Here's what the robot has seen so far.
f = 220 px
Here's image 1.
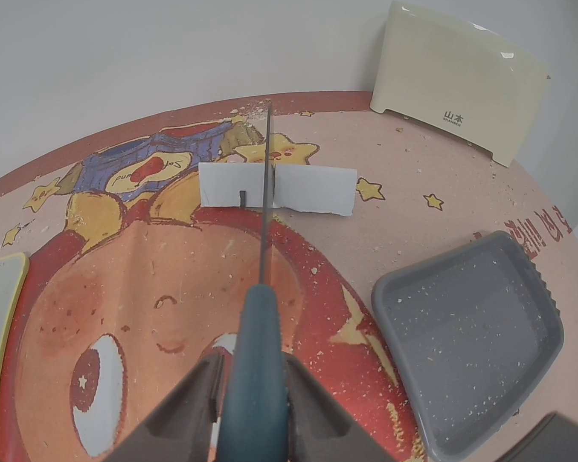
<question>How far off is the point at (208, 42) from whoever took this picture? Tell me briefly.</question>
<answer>Estimated at 0.248 m.</answer>
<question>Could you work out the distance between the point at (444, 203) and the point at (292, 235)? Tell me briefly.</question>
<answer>Roughly 0.149 m in a straight line.</answer>
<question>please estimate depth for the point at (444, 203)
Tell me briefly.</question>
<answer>Roughly 0.188 m.</answer>
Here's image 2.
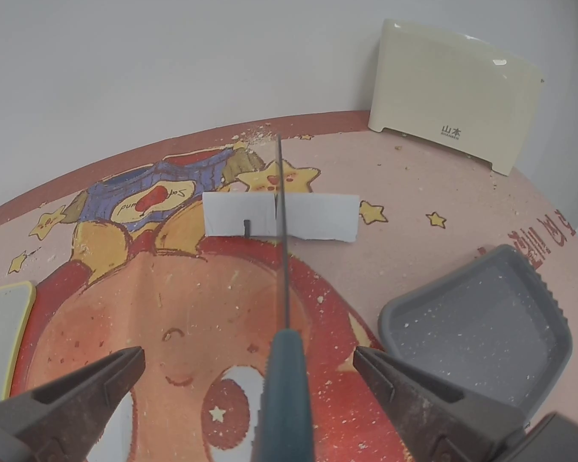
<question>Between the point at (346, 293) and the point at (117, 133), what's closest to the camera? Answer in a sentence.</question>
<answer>I'd say the point at (346, 293).</answer>
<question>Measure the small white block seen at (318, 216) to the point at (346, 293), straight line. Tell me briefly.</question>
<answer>approx 0.057 m</answer>
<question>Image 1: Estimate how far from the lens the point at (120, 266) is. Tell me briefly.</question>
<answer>0.128 m.</answer>
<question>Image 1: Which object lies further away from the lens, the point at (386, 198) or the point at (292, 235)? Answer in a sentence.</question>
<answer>I think the point at (386, 198).</answer>
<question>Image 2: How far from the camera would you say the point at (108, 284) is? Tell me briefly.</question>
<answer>About 0.135 m.</answer>
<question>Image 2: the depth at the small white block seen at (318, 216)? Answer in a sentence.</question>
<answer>That's 0.160 m.</answer>
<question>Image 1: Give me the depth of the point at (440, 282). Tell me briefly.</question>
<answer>0.131 m, roughly.</answer>
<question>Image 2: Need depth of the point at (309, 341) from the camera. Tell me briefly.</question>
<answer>0.117 m or so.</answer>
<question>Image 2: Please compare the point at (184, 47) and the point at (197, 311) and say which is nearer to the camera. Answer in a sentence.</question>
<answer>It looks like the point at (197, 311) is nearer.</answer>
